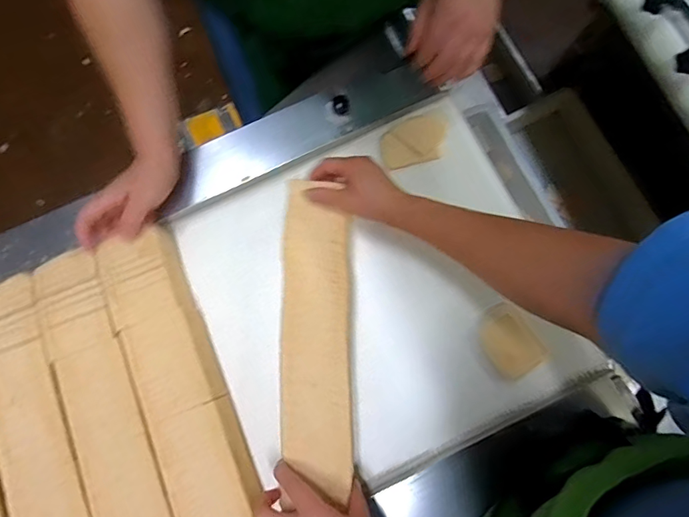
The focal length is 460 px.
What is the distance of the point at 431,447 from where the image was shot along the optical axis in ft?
1.789

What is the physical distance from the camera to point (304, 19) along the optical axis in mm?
525

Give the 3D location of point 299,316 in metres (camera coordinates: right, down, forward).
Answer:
(-0.050, 0.064, 0.520)

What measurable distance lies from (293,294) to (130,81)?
0.298 m

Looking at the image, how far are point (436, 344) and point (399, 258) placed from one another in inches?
4.58

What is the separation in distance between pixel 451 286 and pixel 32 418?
494 millimetres

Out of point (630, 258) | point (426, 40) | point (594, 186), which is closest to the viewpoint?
point (630, 258)

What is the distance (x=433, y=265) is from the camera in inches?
22.74

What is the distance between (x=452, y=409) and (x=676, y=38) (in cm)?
60.8

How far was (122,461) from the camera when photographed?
505 millimetres

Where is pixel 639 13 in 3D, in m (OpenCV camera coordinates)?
(0.422, -0.349, 0.634)

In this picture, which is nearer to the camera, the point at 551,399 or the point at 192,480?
the point at 192,480

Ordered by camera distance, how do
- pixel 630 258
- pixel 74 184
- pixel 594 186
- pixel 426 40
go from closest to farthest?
pixel 630 258 < pixel 426 40 < pixel 594 186 < pixel 74 184

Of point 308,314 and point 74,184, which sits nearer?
point 308,314

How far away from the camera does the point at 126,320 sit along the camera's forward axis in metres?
0.532

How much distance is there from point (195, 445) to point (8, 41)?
1723 millimetres

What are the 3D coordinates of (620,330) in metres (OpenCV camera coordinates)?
(0.185, 0.048, 0.309)

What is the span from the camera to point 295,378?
1.677 feet

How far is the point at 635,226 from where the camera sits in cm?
140.1

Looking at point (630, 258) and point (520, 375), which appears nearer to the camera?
point (630, 258)

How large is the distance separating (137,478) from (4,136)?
1.625 metres

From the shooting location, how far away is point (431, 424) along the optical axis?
1.820ft

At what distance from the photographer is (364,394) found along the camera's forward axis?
567 mm
